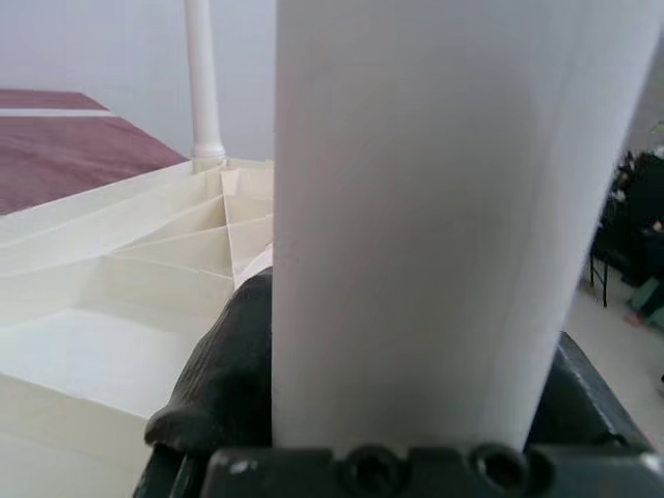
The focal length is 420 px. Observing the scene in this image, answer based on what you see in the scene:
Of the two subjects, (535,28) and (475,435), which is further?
(475,435)

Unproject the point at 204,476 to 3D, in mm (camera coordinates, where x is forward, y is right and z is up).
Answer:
(65, -20, -37)

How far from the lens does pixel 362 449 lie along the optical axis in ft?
0.201

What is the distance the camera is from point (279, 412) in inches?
2.75

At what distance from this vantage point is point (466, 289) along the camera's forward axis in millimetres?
63

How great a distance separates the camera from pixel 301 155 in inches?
2.55

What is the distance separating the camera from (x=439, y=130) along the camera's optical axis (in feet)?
0.185

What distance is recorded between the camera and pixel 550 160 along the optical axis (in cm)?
5.6

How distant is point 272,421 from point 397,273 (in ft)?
0.107

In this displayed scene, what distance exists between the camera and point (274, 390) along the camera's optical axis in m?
0.070

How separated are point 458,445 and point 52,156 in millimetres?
614

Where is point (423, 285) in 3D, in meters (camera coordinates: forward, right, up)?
(0.064, 0.014, -0.007)

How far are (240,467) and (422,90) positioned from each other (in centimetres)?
5.7

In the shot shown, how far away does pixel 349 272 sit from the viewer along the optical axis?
2.59 inches

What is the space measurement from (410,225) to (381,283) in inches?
0.40

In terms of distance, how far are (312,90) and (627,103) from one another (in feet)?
0.141

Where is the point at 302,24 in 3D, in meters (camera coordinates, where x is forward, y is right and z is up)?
(0.060, -0.004, 0.031)

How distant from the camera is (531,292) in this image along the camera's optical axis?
0.212 ft
